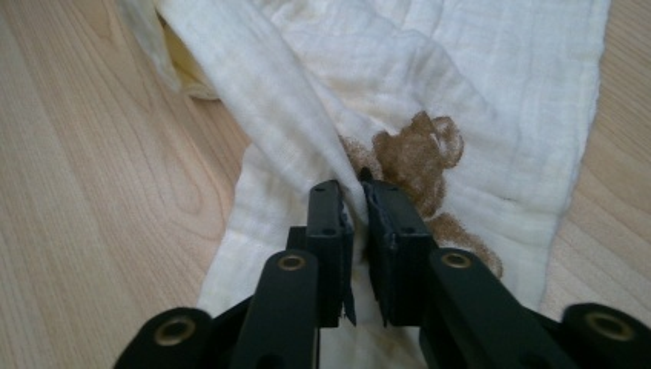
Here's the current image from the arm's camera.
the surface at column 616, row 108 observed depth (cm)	13.1
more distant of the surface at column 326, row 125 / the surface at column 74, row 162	surface at column 74, row 162
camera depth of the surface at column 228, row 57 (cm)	9.7
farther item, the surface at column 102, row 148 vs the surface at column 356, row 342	surface at column 102, row 148
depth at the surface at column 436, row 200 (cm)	9.9
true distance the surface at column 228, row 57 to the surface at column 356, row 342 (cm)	9.1
